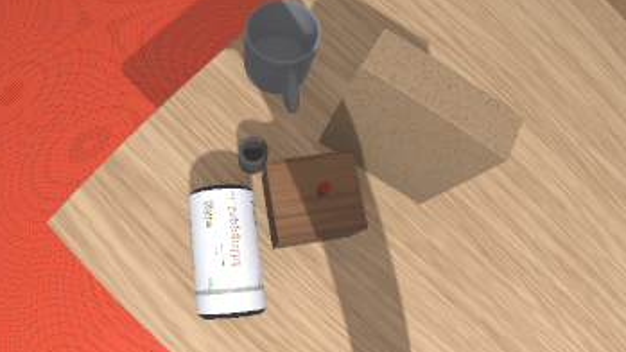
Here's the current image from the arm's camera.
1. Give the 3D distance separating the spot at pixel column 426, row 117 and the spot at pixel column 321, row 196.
5.0 in.
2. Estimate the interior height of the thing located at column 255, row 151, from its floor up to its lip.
1.4 in.
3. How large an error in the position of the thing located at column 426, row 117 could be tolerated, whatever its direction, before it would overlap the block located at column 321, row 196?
0.6 in.
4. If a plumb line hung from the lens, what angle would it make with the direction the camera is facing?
16 degrees.
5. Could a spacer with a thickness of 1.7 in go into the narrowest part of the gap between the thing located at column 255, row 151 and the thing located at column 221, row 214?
No.
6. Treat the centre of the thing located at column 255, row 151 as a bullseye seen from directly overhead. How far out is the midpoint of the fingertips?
6.4 in.
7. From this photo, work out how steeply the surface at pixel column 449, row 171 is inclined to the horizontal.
90 degrees.
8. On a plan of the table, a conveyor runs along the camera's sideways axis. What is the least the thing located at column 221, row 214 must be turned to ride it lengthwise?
83 degrees.
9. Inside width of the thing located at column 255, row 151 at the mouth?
0.8 in.
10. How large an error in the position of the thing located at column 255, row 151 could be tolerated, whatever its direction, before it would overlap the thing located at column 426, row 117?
2.4 in.
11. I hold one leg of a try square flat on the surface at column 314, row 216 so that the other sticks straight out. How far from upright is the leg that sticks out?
0 degrees.
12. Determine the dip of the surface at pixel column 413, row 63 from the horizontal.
0 degrees.
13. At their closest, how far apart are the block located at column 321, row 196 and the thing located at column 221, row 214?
0.5 in.
